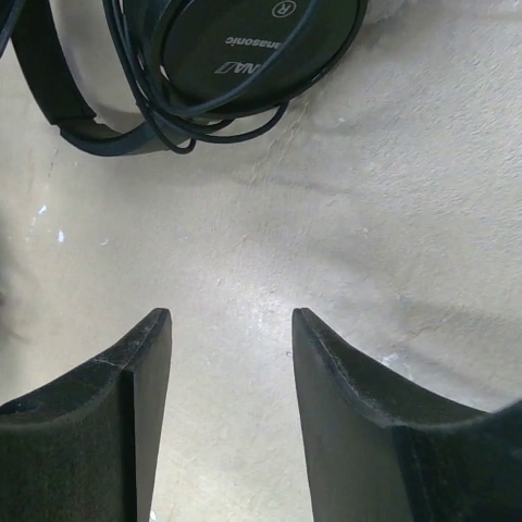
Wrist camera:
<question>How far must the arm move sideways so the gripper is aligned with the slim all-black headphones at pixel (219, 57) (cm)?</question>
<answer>Left by 0.3 centimetres</answer>
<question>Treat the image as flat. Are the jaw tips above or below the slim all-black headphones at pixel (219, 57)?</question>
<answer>Below</answer>
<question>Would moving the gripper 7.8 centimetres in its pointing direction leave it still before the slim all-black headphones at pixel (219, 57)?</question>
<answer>No</answer>
